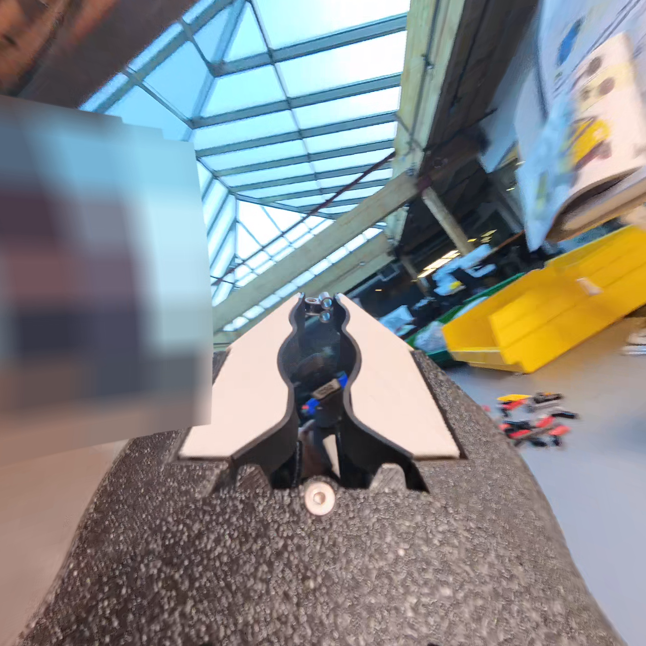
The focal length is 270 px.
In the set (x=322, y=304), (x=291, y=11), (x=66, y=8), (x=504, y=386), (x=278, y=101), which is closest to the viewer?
(x=322, y=304)

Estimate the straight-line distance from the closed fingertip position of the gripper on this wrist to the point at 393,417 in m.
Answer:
0.092

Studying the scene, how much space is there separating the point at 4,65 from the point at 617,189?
2667 millimetres

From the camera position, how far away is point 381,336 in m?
0.101

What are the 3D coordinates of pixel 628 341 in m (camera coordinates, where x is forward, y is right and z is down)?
(0.332, 0.374, 0.022)

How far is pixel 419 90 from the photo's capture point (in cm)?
408.9

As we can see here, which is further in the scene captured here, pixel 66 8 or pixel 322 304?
pixel 66 8

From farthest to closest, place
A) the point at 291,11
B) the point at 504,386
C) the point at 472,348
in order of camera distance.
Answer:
the point at 291,11
the point at 472,348
the point at 504,386

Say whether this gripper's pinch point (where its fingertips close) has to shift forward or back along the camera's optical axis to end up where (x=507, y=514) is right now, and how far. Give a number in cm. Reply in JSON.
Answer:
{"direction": "back", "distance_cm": 10.0}

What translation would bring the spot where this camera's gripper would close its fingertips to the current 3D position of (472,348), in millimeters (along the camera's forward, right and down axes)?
(347, 276, 62)

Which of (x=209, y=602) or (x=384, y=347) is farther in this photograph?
(x=384, y=347)

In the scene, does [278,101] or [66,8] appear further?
[278,101]

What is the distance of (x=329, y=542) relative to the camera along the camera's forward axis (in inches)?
1.80

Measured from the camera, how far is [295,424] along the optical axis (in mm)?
79

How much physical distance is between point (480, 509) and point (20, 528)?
1.064ft

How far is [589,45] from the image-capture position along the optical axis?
28.0cm

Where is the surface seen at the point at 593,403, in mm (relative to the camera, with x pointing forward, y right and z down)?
(267, 267, 79)

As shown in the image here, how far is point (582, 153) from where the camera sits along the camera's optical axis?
265 millimetres

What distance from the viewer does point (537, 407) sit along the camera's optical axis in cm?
30.8

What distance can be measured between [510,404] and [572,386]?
0.218 feet

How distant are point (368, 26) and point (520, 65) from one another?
2.244 metres

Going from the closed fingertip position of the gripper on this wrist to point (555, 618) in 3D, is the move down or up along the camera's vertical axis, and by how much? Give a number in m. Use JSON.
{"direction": "down", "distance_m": 0.057}

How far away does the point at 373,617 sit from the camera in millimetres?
39

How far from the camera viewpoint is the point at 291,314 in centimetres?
11.5

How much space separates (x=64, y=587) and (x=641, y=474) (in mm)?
292

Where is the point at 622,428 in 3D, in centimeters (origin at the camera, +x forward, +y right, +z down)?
(22.1, 24.4, 8.6)
